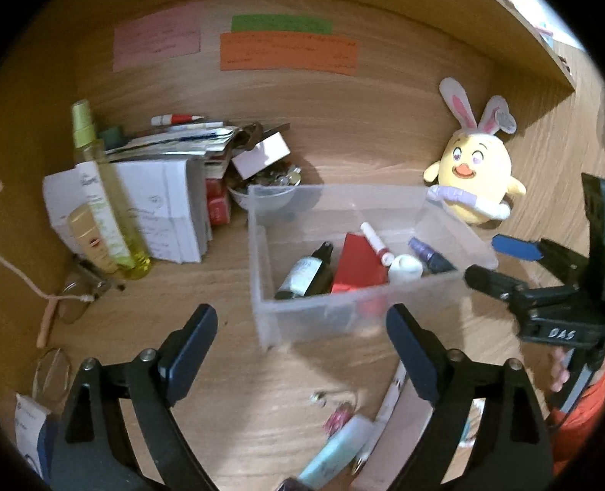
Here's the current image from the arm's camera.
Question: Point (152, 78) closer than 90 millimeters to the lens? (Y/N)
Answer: N.

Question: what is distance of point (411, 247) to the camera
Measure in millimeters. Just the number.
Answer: 302

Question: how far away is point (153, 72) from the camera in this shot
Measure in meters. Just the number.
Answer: 0.222

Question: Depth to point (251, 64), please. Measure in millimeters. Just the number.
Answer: 257

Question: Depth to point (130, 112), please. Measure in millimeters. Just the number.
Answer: 248

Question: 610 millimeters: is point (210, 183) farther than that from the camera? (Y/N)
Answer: N.

